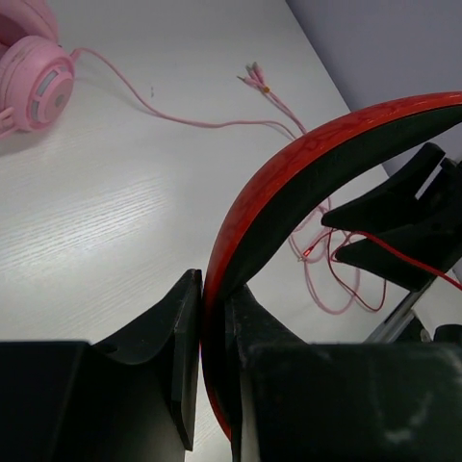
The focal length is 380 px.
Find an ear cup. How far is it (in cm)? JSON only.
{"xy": [34, 76], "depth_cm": 37.5}
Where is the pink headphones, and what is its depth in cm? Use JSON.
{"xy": [16, 31], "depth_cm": 41.2}
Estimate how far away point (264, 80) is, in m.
0.70
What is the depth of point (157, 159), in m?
0.53
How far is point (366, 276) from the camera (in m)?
0.68
